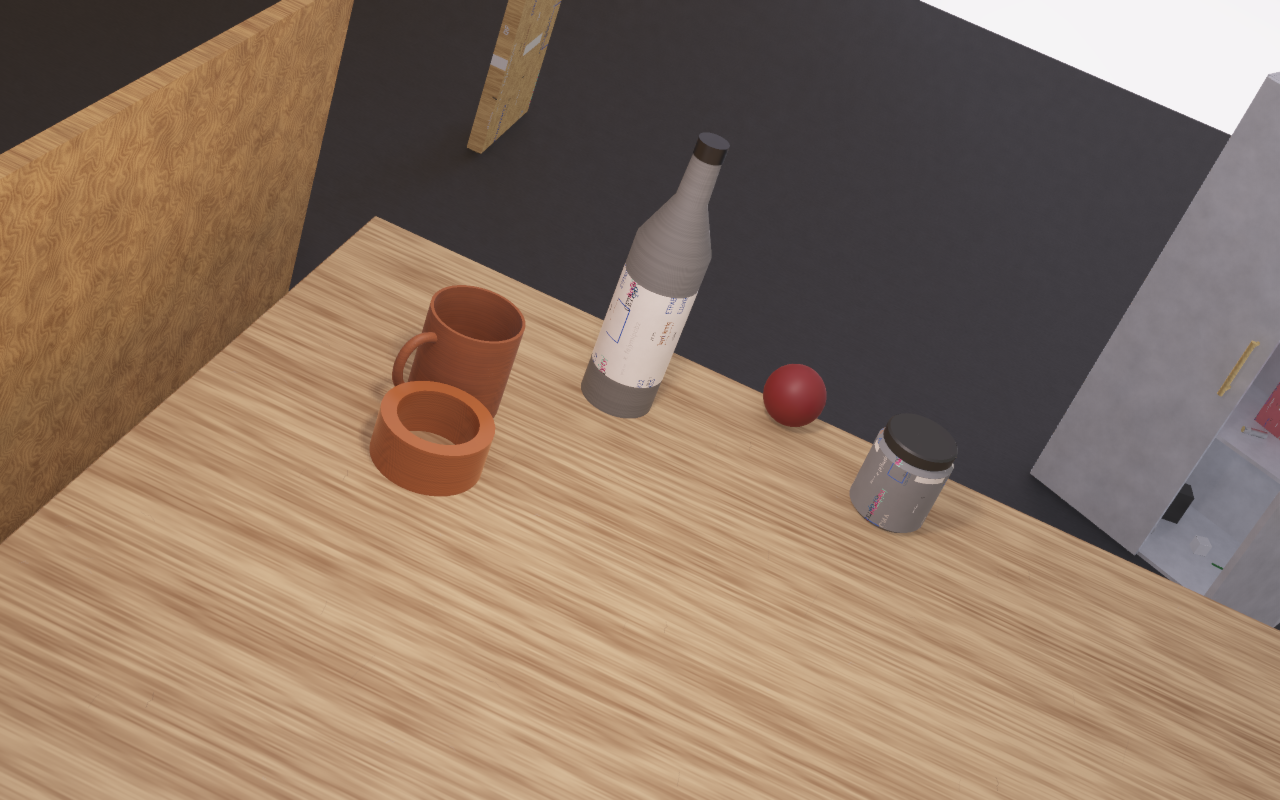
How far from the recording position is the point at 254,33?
56.09 inches

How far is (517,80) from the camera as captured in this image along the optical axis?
12.032ft

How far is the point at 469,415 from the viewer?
1425 mm

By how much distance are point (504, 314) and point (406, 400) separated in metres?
0.14

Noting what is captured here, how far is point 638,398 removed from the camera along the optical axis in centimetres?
155.7

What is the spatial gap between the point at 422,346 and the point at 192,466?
24.6 cm

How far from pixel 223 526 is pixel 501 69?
240.9 cm

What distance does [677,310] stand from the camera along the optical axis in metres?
1.50

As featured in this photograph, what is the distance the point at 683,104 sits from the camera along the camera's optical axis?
4241mm

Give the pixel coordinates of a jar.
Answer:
(903, 473)

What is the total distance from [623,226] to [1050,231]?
55.26 inches

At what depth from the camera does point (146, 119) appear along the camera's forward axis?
1294mm

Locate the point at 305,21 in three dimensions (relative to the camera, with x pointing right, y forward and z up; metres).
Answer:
(-0.327, 1.521, 0.370)

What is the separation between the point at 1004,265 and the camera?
407.3cm

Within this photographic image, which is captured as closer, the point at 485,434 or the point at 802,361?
the point at 485,434

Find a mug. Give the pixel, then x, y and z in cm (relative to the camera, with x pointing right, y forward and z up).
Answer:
(463, 353), at (-16.1, 142.3, 4.2)

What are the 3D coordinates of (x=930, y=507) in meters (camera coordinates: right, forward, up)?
(0.289, 1.550, -0.107)

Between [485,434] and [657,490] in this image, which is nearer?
[485,434]

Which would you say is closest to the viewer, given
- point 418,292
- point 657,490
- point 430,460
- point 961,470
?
point 430,460
